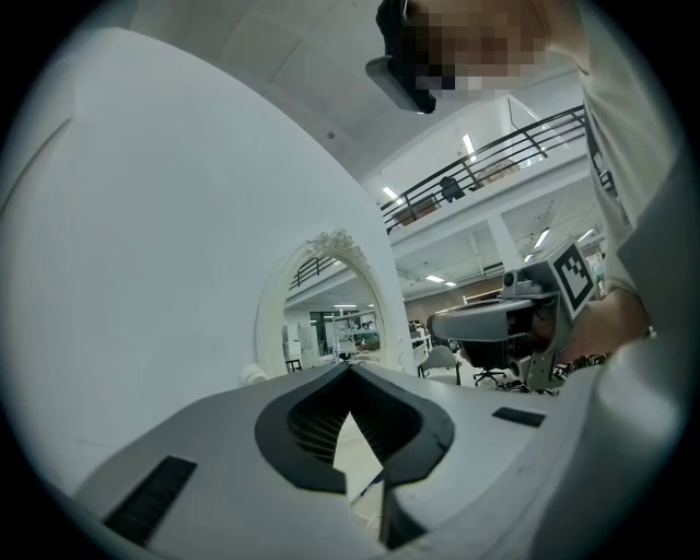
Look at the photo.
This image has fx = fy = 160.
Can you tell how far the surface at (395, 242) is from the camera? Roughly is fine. 3.0 m
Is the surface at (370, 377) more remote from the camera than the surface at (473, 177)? nope
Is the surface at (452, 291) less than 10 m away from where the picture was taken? yep
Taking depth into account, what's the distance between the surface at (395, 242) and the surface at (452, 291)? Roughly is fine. 4.1 m
